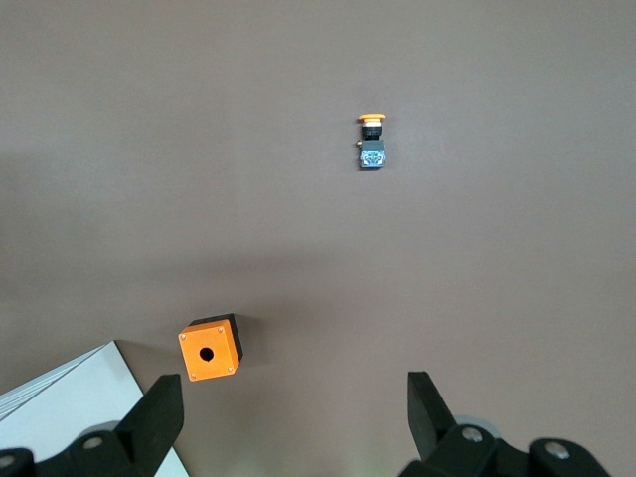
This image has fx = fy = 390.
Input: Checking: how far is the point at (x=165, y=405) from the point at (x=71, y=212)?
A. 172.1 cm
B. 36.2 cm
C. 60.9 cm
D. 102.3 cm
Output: C
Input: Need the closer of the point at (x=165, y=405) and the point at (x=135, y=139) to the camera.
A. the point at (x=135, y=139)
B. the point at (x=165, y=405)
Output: B
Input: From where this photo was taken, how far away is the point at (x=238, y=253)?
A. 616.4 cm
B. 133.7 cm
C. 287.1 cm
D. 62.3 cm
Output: D
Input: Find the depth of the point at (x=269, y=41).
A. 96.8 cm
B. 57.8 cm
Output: B
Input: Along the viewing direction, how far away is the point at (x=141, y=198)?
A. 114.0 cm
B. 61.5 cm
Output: B
